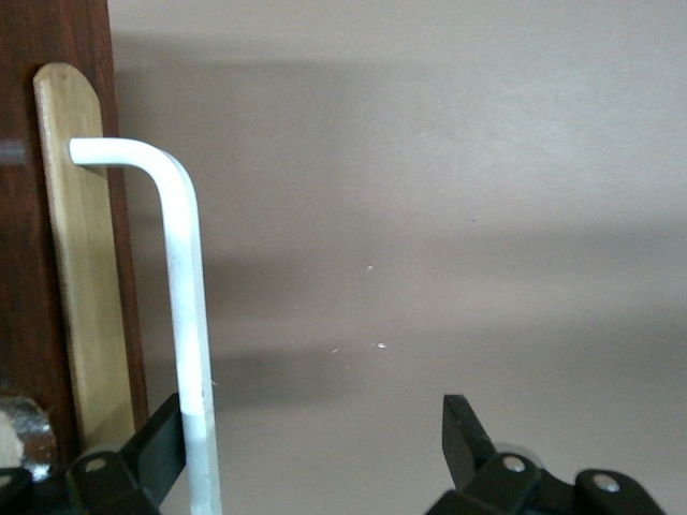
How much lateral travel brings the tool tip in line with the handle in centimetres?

Roughly 6.9 cm left.

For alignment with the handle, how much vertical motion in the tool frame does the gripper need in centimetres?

You need 10.0 cm up.

